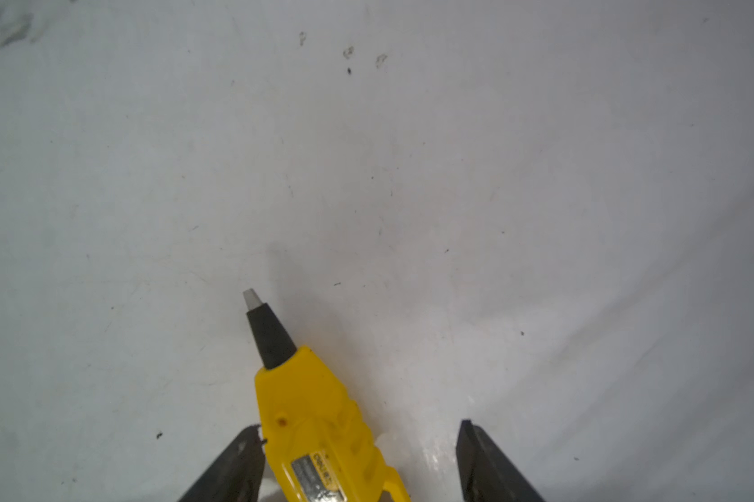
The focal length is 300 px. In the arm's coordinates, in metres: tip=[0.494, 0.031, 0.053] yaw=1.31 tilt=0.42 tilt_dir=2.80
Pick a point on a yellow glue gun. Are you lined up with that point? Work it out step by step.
Yellow glue gun: at (316, 421)
Where the gripper would land: (364, 412)
Offset right in the picture ≈ -0.016 m
Offset up in the picture ≈ 0.003 m
Picture right, in the arm's axes = (cos(yaw), sin(yaw)) = (cos(1.31), sin(1.31)) = (0.258, 0.966)
Picture up, in the arm's axes = (-sin(yaw), cos(yaw)) = (-0.966, 0.258)
Move = offset right · picture right + offset up · picture up = -0.016 · (0.258, 0.966) + 0.003 · (-0.966, 0.258) = (-0.007, -0.015) m
Target = tip + move = (0.494, 0.031) + (-0.007, -0.015) = (0.487, 0.016) m
Distance to move = √((-0.007)² + (-0.015)²) = 0.017 m
Lined up (within 0.02 m)? 0.017 < 0.02, so yes
